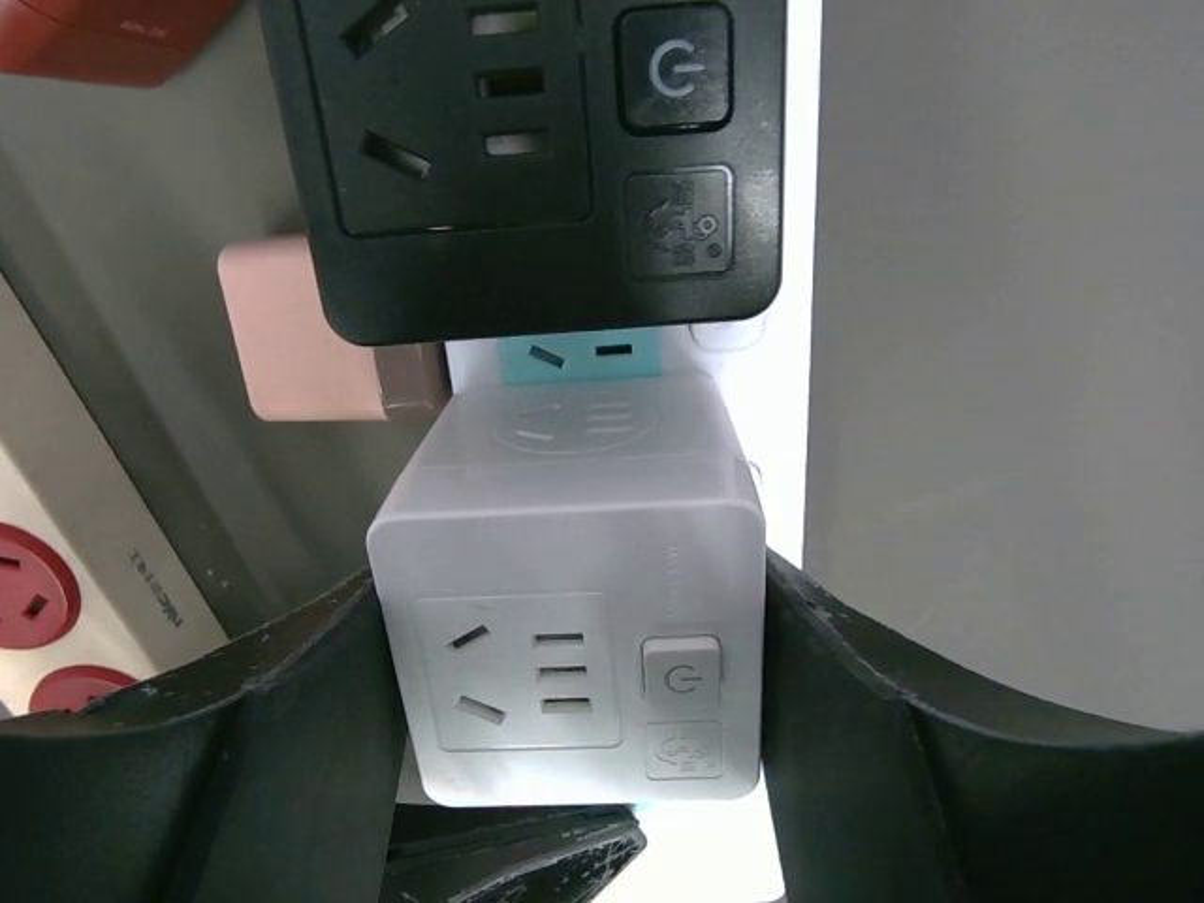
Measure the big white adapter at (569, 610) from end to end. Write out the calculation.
Real size ≈ 7.7 cm
Edges: (560, 384), (578, 801)
Size in the image = √((578 − 560)² + (801 − 384)²) = 417 px
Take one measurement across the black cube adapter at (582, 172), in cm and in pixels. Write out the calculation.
Real size ≈ 5.8 cm
Edges: (296, 172), (781, 172)
Size in the image = 781 − 296 = 485 px
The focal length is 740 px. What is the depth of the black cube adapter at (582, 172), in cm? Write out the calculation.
Depth = focal length × real size ÷ size in the image = 740 × 5.8 ÷ 485 = 8.8 cm
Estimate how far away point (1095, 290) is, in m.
0.183
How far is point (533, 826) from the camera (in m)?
0.188
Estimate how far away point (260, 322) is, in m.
0.158
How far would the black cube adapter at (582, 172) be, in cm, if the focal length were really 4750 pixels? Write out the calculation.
Depth = focal length × real size ÷ size in the image = 4750 × 5.8 ÷ 485 = 56.8 cm
